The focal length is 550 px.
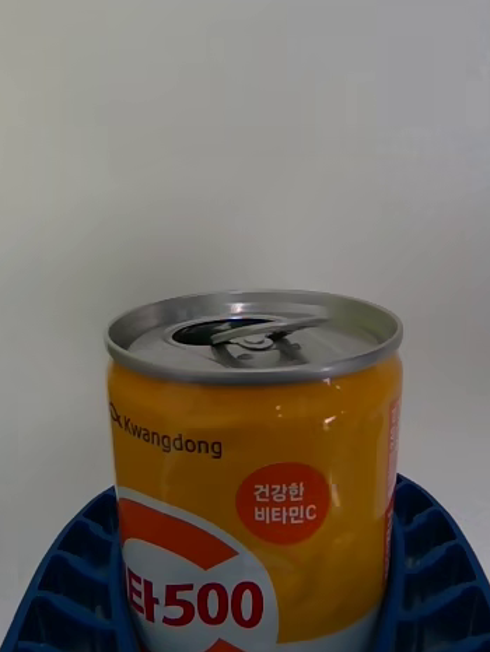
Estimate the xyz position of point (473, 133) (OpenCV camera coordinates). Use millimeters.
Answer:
(78, -66, 183)

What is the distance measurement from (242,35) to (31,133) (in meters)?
0.092

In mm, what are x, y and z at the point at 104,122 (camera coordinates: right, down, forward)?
(-54, -79, 212)

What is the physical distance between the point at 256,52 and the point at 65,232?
0.103m

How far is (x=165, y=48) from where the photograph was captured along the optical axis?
0.660 ft

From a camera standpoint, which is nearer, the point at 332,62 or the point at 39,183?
the point at 332,62

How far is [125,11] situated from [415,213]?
5.15 inches

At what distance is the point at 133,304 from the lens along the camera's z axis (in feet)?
0.736

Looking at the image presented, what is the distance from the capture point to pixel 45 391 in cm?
24.2

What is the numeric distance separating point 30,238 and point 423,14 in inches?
6.73

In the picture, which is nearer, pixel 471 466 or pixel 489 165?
pixel 489 165

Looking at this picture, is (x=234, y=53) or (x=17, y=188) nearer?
(x=234, y=53)

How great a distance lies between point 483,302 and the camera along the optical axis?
7.60 inches

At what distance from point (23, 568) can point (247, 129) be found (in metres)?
0.225

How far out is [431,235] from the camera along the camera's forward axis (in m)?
0.193

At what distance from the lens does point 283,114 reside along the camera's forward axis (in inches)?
7.77

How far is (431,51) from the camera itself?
18.1 cm

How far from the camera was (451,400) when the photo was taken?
0.203 m

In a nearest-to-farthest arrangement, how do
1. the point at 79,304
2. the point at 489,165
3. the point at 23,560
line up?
the point at 489,165 → the point at 79,304 → the point at 23,560

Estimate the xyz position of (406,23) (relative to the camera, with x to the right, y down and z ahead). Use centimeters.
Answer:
(5.5, -10.3, 18.1)

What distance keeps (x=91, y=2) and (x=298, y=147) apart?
96mm

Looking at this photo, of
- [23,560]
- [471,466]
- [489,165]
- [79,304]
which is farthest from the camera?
[23,560]

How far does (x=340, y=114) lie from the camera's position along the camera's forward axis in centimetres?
19.2
